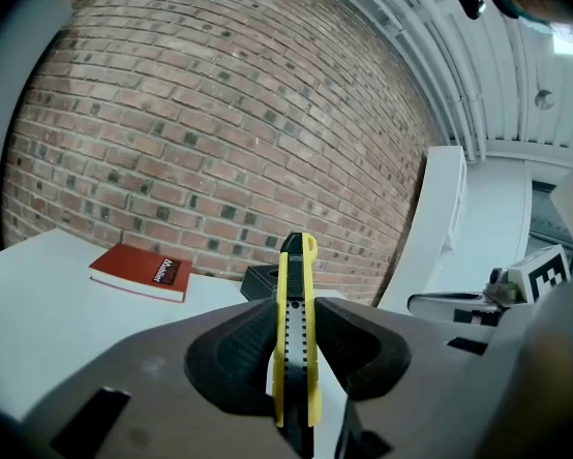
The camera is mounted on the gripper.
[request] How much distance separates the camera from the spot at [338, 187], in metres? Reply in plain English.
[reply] From the viewpoint of this photo, the spot at [338, 187] is 0.632 metres away.
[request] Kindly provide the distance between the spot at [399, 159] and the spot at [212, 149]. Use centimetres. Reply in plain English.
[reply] Measured in 3D, the distance from the spot at [399, 159] to the spot at [212, 149] is 102.1 centimetres.
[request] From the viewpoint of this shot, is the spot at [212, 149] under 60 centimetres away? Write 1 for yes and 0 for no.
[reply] 1
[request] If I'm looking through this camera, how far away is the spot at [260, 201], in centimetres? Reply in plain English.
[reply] The estimated depth of the spot at [260, 201] from the camera is 50.8 centimetres.
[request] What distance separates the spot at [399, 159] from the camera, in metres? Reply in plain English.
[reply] The depth of the spot at [399, 159] is 0.788 metres.
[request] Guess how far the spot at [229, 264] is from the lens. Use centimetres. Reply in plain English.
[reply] The range from the camera to the spot at [229, 264] is 51.6 centimetres.
